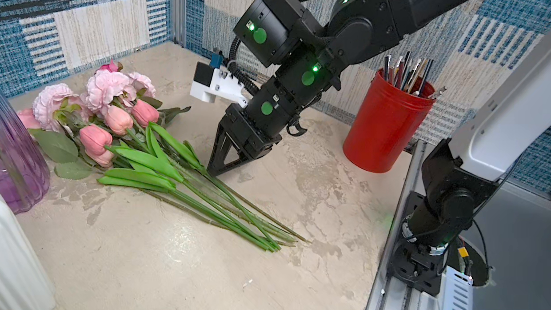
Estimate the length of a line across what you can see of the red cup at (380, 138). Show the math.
Actual span ≈ 15.2 cm
Edges: (366, 170), (403, 91)
Apparent span = √((403 - 366)² + (170 - 91)²) = 87 px
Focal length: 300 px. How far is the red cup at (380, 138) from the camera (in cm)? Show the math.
Depth = focal length · actual span / apparent span = 300 · 15.2 / 87 = 52.4 cm
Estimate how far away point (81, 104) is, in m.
0.505
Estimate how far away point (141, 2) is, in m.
0.775
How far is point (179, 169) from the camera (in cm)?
51.1
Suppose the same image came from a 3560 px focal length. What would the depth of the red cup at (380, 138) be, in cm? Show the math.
Depth = focal length · actual span / apparent span = 3560 · 15.2 / 87 = 622.0 cm
